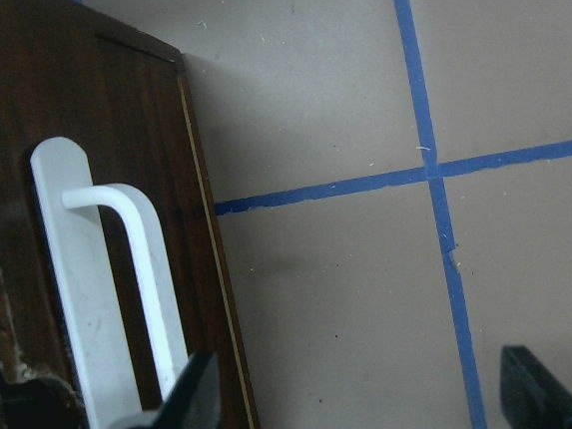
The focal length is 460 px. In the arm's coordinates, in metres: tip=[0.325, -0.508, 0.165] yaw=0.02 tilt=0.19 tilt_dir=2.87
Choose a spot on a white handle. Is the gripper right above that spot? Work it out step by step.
White handle: pixel (107, 278)
Going straight down, the gripper lands at: (383, 264)
Error right in the picture ≈ -0.107 m
Error up in the picture ≈ 0.021 m (measured parallel to the ground, though from here the point appears below the landing spot)
Picture right, in the arm's axes = (cos(yaw), sin(yaw)) = (cos(0.02), sin(0.02)) = (1.000, 0.020)
Picture up, in the arm's axes = (-sin(yaw), cos(yaw)) = (-0.020, 1.000)
Move = error right × picture right + error up × picture up = -0.107 × (1.000, 0.020) + 0.021 × (-0.020, 1.000) = (-0.107, 0.019) m
Goal = tip + move = (0.325, -0.508) + (-0.107, 0.019) = (0.218, -0.489) m
Distance to move = √((-0.107)² + 0.019²) = 0.109 m
Lined up (within 0.02 m)? 0.109 ≥ 0.02, so no
